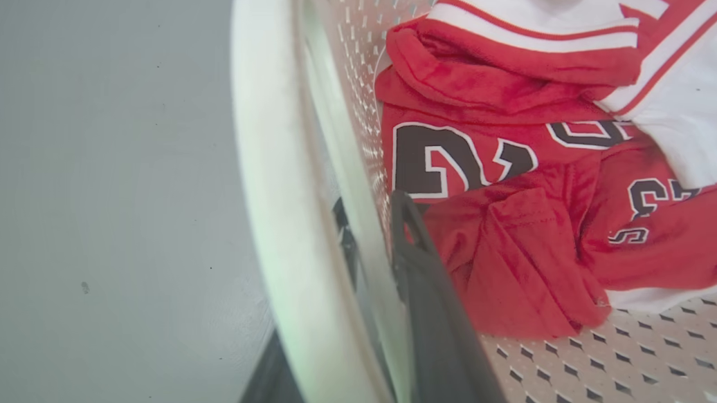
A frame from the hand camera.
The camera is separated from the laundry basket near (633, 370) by 14 centimeters.
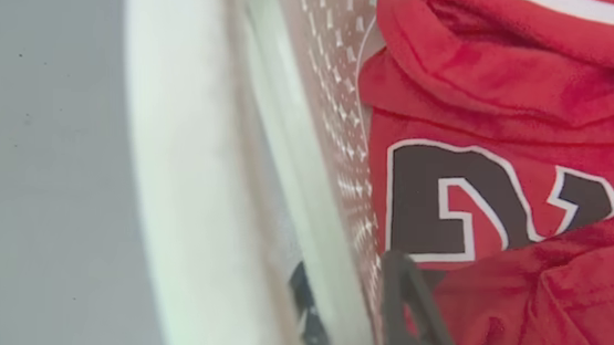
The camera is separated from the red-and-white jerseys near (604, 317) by 17 centimeters.
